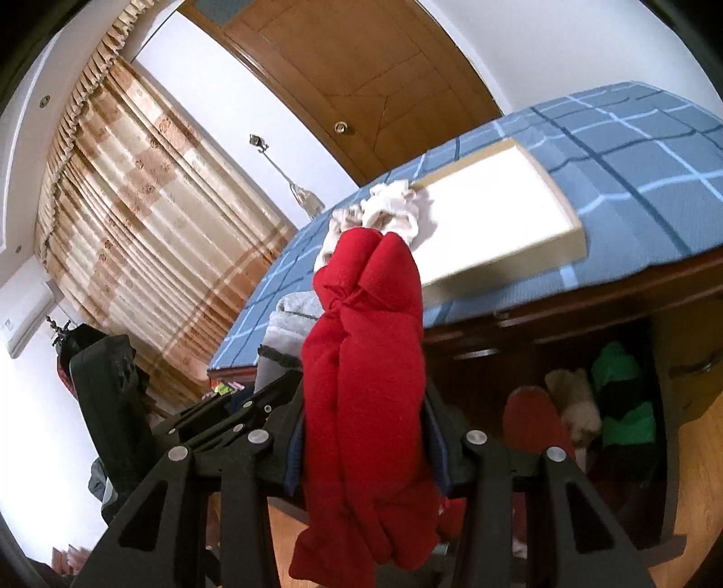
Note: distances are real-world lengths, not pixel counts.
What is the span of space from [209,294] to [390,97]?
160.5 centimetres

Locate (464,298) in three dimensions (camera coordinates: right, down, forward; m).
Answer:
(0.082, -0.011, 0.217)

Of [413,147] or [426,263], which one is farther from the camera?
[413,147]

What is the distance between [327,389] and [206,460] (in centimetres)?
4.7

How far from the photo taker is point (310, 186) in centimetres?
138.1

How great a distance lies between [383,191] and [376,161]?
1.101 m

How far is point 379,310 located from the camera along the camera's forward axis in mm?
110

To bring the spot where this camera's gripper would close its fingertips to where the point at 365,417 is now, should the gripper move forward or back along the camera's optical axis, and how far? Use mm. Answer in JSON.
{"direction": "back", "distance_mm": 45}

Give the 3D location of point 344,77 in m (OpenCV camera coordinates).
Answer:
(-0.096, -1.151, 1.001)

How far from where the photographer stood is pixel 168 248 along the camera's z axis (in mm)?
1441

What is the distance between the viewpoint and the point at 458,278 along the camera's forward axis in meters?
0.207

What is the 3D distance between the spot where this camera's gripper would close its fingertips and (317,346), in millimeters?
39

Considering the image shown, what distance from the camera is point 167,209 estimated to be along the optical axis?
1.283 meters

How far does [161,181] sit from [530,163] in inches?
69.51

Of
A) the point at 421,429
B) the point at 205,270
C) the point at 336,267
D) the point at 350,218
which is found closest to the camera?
the point at 421,429

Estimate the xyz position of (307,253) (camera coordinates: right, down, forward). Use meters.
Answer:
(-0.130, -0.136, 0.624)

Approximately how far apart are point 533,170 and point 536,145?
0.339ft

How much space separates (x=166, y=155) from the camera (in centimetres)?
106.6

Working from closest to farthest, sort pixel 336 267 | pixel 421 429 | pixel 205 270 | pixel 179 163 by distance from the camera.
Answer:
pixel 421 429 → pixel 336 267 → pixel 179 163 → pixel 205 270

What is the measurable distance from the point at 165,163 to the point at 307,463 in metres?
1.755

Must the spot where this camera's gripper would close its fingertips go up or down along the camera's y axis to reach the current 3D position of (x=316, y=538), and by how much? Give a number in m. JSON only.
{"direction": "down", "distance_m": 0.041}

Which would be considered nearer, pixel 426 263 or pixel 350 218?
pixel 426 263

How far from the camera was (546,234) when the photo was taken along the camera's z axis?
0.196 metres

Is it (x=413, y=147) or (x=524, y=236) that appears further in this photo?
(x=413, y=147)

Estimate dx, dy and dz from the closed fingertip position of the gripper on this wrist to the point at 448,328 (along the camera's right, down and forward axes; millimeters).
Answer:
(66, -24, 84)

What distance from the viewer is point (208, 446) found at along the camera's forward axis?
0.121 m

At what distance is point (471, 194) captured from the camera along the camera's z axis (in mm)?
319
